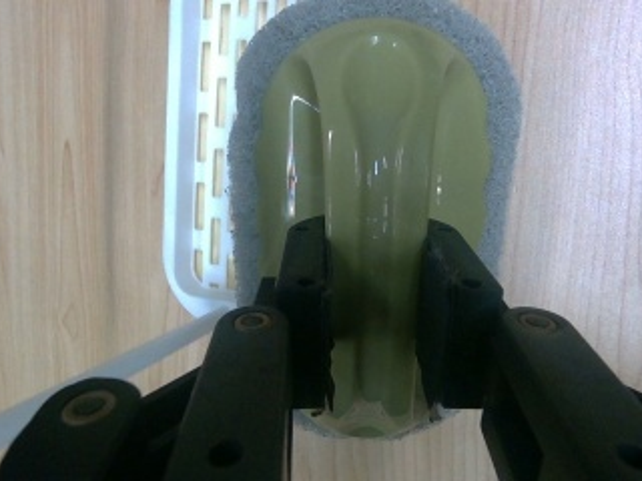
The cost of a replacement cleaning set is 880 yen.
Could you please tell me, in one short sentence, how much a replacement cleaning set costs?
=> A replacement cleaning set costs 880 yen.
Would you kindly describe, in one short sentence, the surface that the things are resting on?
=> They are resting on a light surface with a wood-grain look.
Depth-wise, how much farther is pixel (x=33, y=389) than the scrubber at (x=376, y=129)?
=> 178 mm
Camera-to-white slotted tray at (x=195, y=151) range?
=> 204 mm
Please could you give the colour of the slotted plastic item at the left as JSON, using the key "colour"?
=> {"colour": "white"}
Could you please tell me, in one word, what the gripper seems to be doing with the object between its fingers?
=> Grasping
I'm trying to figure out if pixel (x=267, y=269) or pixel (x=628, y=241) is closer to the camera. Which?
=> pixel (x=267, y=269)
